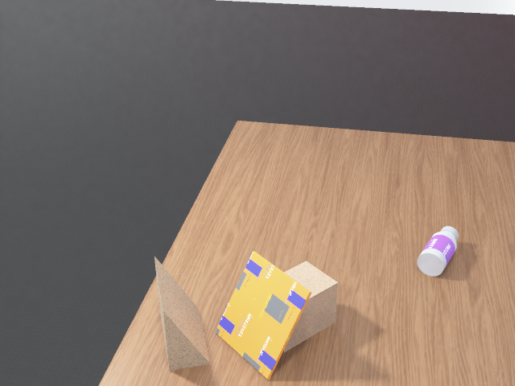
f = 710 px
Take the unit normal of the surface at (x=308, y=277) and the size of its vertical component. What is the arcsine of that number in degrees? 90
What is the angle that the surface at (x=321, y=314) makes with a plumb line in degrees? 0
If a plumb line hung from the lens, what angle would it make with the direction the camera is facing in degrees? 59
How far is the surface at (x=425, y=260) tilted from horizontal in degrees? 90
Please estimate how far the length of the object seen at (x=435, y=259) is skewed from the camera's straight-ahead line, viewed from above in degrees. 31
